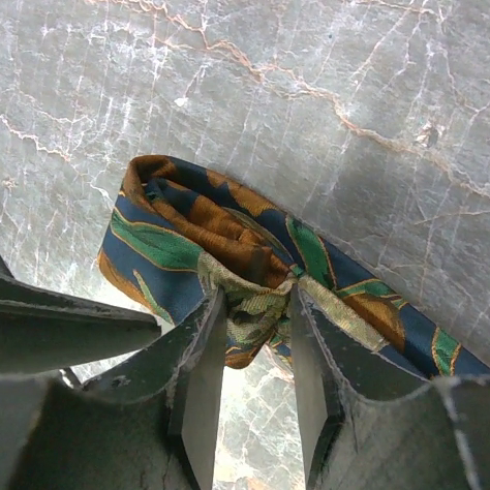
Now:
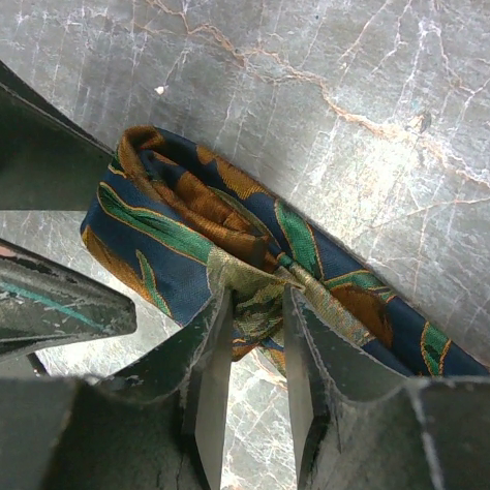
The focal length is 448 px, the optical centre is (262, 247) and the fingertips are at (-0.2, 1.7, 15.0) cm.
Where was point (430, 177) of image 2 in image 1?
[436, 189]
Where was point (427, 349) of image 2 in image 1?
[438, 353]
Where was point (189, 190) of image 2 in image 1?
[204, 212]
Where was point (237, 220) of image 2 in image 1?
[250, 235]
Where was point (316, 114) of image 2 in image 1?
[329, 128]
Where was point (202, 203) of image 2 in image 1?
[217, 222]
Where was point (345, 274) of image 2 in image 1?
[357, 283]
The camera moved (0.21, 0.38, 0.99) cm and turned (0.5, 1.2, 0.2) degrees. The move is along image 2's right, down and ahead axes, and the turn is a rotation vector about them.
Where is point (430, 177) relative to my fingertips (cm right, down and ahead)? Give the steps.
In image 1: (436, 189)
Lens distortion: small
With the camera's turn undone = (436, 189) rotated by (-0.5, -1.2, -0.2) degrees = (425, 193)
Disparity in y = 193 - 177 = 16 px
Pixels from centre = 193 - 247 = -54 px
Depth = (focal length · move down - pixels from centre · move ahead) / disparity = (448 · 0.38 - (-54) · 0.99) / 16 = (170.24 - (-53.46)) / 16 = 223.7 / 16 = 14.0 cm
Right of the camera = (x - centre x) · depth / focal length = (430 - 262) · 14.0 / 448 = 5.2 cm
Down from the camera = (y - centre y) · depth / focal length = (177 - 247) · 14.0 / 448 = -2.2 cm
Offset = (right, down, depth) - fingertips = (5.2, -2.2, 14.0) - (-0.2, 1.7, 15.0) = (5.4, -3.9, -1.0) cm
If I closed now, would that point be between the fingertips? no
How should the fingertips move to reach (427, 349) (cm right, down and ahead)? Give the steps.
In image 1: (438, 353)
Lens distortion: small
With the camera's turn undone = (438, 353) rotated by (-0.5, -1.2, -0.2) degrees = (428, 356)
Disparity in y = 356 - 349 = 7 px, too small to triangulate
Estimated depth ≈ 13.4 cm
Right of the camera = (x - centre x) · depth / focal length = (427 - 262) · 13.4 / 448 = 4.9 cm
Down from the camera = (y - centre y) · depth / focal length = (349 - 247) · 13.4 / 448 = 3.1 cm
Offset = (right, down, depth) - fingertips = (4.9, 3.1, 13.4) - (-0.2, 1.7, 15.0) = (5.1, 1.4, -1.6) cm
If I closed now, would that point be between the fingertips? no
